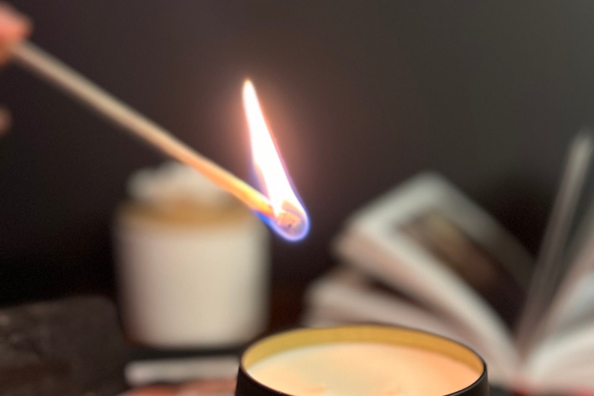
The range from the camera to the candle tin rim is 0.365 m.
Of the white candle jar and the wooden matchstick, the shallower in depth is the wooden matchstick.
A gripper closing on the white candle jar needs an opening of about 0.077 m.
